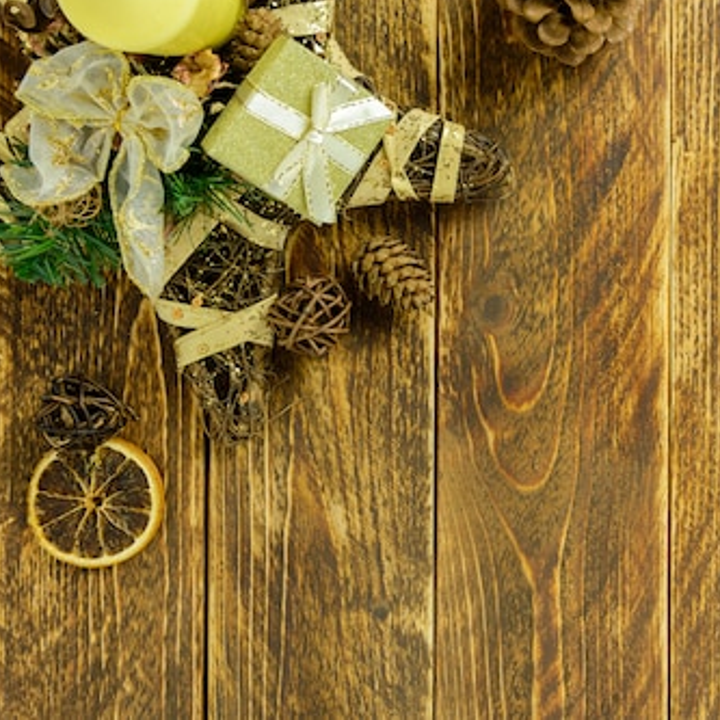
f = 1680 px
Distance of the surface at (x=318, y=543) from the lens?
Roughly 75.7 cm.
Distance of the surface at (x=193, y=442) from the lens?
Roughly 75.5 cm.
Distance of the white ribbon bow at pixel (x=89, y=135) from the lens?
Roughly 67.7 cm.
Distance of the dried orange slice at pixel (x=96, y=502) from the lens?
Roughly 74.8 cm.
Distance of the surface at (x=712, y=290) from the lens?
Roughly 75.4 cm.
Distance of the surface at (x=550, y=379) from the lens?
Roughly 75.4 cm.
